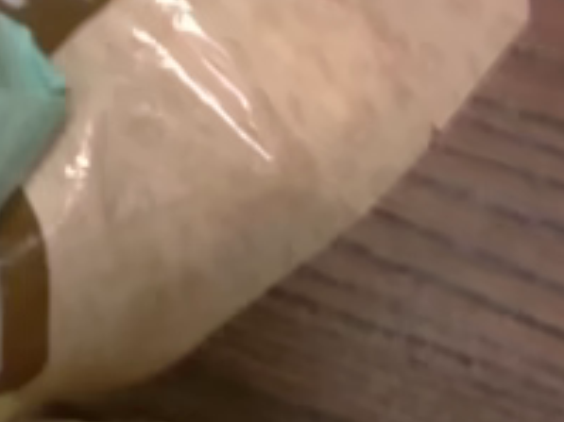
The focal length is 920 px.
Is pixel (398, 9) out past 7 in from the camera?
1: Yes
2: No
2: No

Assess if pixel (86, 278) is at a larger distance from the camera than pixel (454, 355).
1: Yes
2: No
2: No

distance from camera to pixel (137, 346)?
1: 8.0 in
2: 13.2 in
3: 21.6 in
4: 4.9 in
4: 4.9 in

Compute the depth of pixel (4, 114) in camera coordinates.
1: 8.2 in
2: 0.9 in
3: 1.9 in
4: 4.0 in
4: 4.0 in

